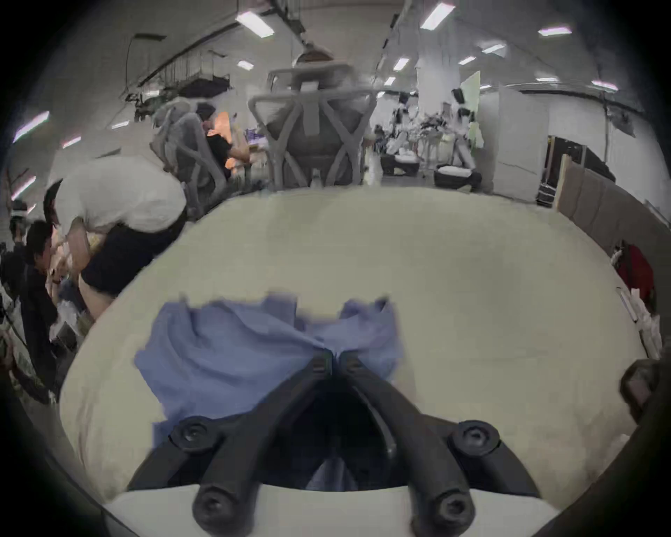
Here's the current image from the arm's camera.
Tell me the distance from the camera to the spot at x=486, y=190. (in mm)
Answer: roughly 2408 mm
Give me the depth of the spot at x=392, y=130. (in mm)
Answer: roughly 2898 mm
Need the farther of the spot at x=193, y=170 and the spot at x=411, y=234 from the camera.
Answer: the spot at x=193, y=170
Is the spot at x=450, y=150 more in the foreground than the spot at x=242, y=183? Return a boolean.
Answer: false
